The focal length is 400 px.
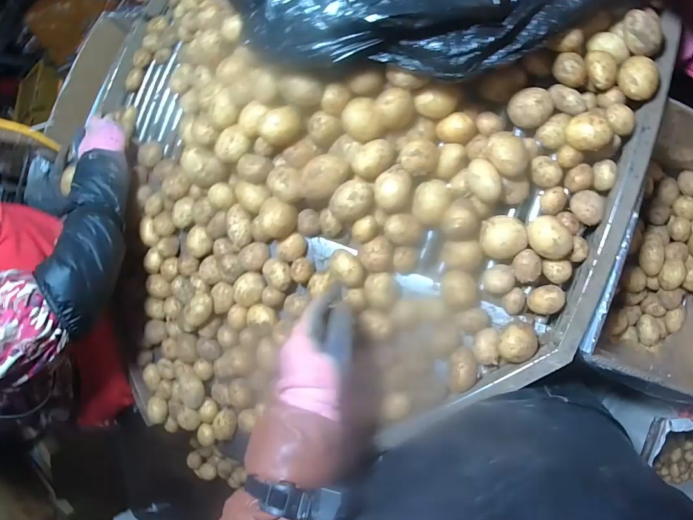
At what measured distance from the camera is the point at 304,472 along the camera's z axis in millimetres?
355

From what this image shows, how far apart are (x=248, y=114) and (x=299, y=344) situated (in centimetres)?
33.6

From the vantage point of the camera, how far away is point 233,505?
344mm

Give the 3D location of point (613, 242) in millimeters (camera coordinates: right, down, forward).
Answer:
(331, -31, 417)

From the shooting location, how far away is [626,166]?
414mm

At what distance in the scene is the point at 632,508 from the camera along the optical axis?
0.159m

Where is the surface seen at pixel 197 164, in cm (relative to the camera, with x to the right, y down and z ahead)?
(-23.3, -14.8, 56.7)

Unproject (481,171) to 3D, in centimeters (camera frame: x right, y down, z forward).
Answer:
(15.7, -10.9, 44.8)

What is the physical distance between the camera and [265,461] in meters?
0.364

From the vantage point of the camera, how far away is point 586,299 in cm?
43.0

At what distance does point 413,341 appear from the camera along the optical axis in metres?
0.524

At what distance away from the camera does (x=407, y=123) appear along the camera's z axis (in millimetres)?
477

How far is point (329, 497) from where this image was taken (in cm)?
34.0

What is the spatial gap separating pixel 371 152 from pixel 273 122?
0.139 m
